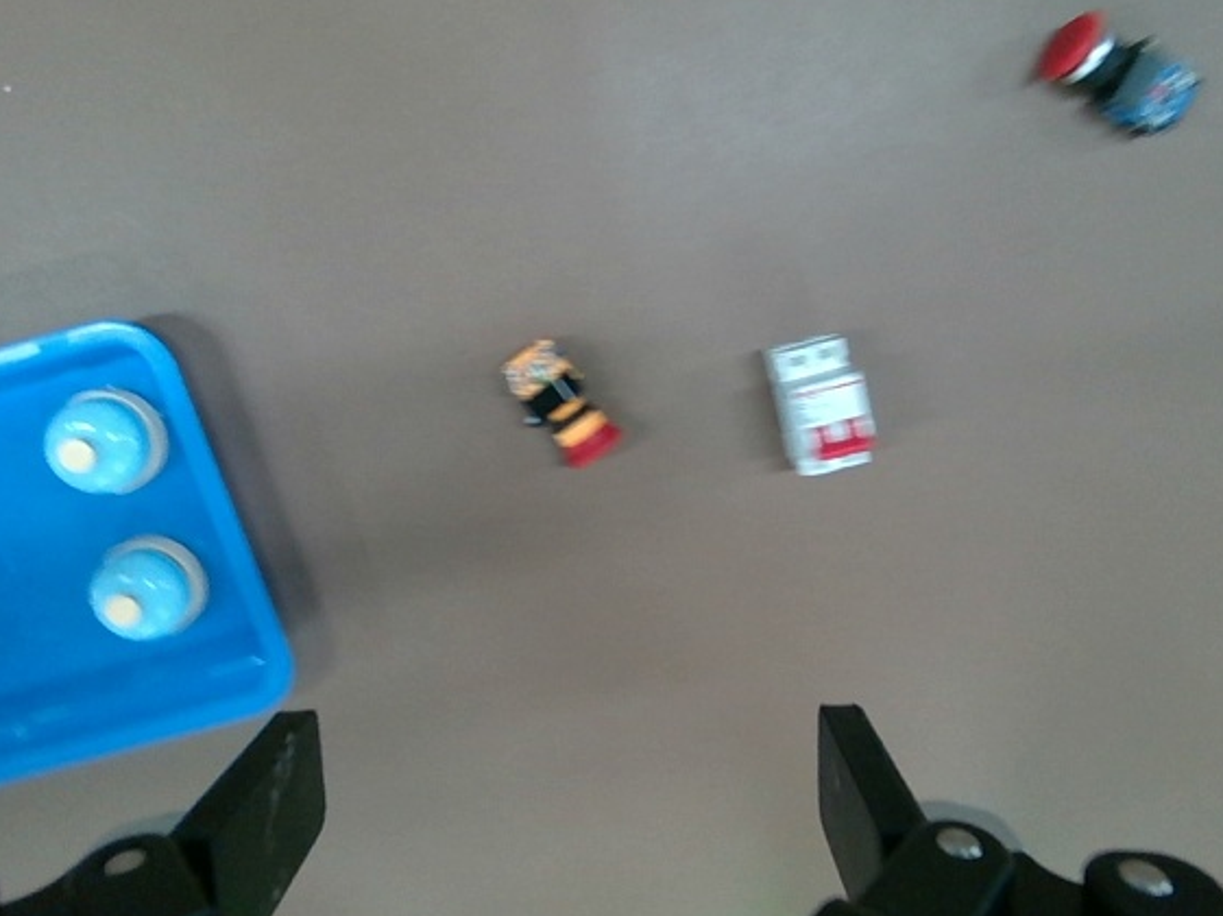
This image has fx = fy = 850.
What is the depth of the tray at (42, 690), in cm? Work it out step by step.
Real size ≈ 26.5 cm
Opposite edges: (7, 347), (114, 750)
Size in the image = √((114 − 7)² + (750 − 347)²) = 417 px
Depth = focal length × real size / size in the image = 850 × 26.5 / 417 = 54.0 cm
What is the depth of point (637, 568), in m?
0.556
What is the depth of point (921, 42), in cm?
48.6
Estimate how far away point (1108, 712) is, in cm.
58.8
